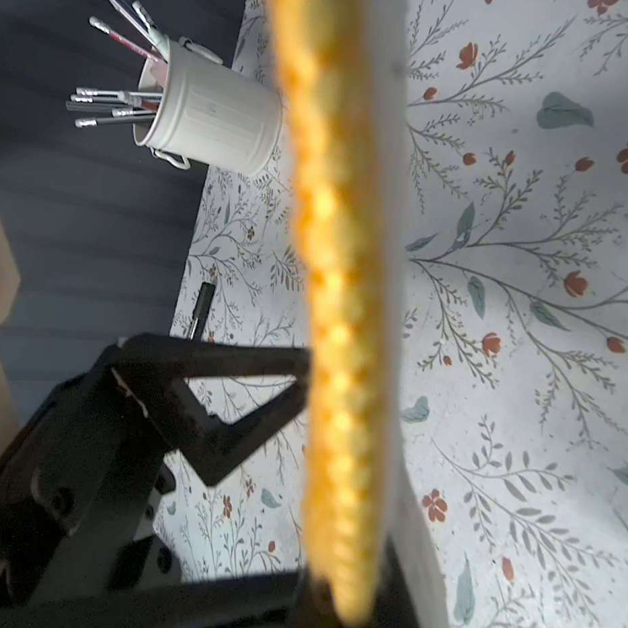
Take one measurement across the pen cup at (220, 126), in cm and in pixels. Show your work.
Actual span ≈ 14.7 cm
Edge pixels: (139, 84), (271, 152)
Apparent span = √((271 - 139)² + (152 - 84)²) = 148 px
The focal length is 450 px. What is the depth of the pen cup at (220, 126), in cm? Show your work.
Distance = focal length × actual span / apparent span = 450 × 14.7 / 148 = 44.7 cm
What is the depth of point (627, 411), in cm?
19.1
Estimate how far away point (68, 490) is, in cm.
13.3
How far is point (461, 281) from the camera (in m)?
0.265
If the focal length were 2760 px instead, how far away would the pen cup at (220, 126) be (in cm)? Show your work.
Distance = focal length × actual span / apparent span = 2760 × 14.7 / 148 = 274.1 cm
